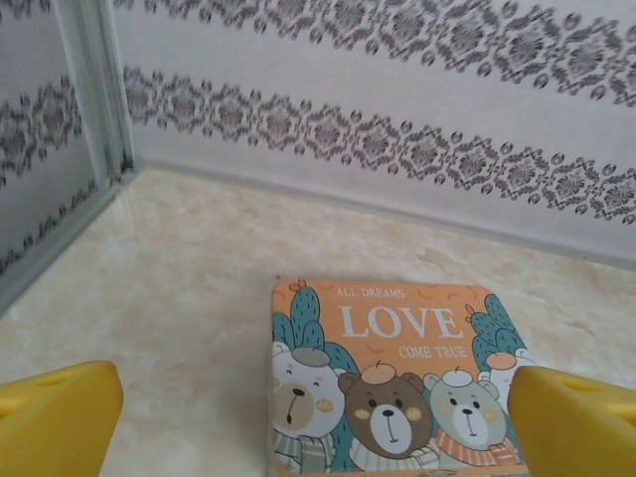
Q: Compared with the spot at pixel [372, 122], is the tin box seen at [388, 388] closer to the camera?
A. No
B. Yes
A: B
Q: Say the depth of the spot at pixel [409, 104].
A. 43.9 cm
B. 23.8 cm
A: A
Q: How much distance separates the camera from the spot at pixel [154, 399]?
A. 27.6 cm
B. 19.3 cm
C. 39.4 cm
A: A
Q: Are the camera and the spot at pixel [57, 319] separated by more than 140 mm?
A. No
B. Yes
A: B
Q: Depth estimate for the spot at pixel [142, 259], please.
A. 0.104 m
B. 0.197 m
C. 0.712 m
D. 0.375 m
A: D
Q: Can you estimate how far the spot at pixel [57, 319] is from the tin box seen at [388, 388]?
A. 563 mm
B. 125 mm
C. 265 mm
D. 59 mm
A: C
